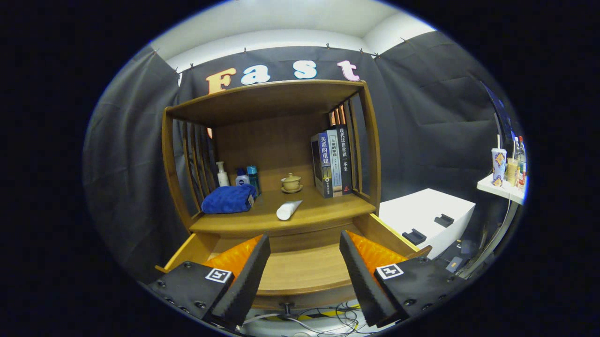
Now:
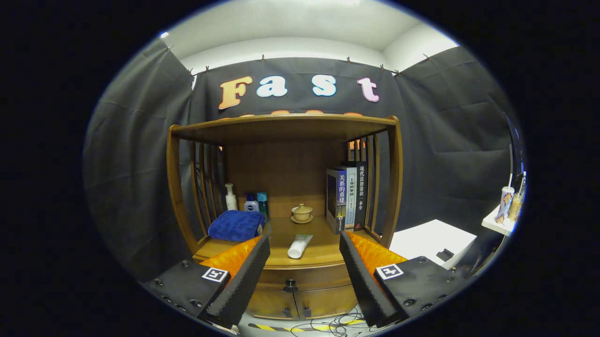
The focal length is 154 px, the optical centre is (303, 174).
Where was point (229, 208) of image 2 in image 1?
[222, 184]
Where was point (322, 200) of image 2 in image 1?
[310, 169]
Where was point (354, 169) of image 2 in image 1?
[334, 131]
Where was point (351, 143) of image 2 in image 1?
[332, 113]
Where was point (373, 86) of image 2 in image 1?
[353, 67]
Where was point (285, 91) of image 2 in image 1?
[268, 77]
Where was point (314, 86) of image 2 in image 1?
[295, 71]
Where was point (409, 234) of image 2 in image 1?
[402, 203]
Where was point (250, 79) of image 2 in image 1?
[234, 70]
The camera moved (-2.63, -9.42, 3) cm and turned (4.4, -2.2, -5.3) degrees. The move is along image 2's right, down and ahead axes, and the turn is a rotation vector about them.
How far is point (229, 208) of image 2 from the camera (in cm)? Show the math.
Match in image 1: (222, 184)
Lens distortion: too large to triangulate
Depth ≈ 59.2 cm
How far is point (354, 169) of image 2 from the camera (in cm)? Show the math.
Match in image 1: (334, 131)
Lens distortion: too large to triangulate
Depth ≈ 46.9 cm
